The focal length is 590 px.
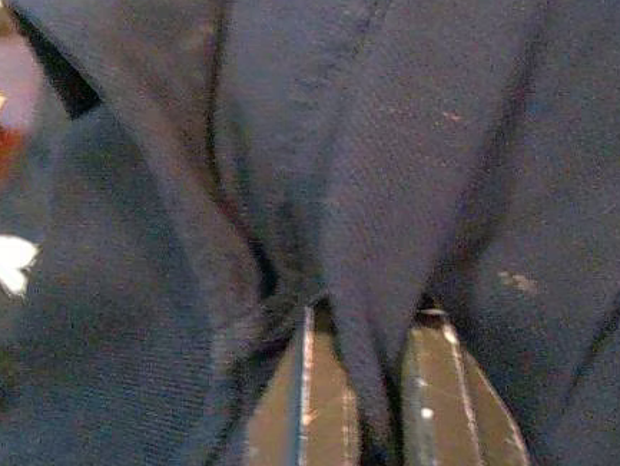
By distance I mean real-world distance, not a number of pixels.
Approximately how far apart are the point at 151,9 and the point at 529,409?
0.107m

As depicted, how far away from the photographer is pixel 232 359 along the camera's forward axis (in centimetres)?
9.4

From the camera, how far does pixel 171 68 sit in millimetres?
122

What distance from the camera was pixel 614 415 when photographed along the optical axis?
90 mm

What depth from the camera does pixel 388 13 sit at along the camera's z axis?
9.9cm

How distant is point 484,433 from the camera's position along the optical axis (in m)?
0.068

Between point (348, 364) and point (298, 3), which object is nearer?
point (348, 364)

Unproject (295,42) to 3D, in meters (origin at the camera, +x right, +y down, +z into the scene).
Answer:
(-0.003, -0.037, 0.114)

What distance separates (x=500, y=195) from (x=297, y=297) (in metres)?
0.040

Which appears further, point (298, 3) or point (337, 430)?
point (298, 3)

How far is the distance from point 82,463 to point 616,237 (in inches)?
3.87

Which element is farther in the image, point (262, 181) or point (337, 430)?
point (262, 181)

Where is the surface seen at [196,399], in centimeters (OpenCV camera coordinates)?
(-1.9, 2.7, 9.6)

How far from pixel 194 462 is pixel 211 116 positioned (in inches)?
2.70

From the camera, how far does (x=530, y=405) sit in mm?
94

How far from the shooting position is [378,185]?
86 millimetres

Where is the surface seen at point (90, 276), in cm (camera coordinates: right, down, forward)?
(-4.4, 0.9, 11.9)

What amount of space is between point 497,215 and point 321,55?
0.142 ft

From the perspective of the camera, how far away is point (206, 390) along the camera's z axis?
0.313 ft

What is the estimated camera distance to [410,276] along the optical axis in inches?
3.27
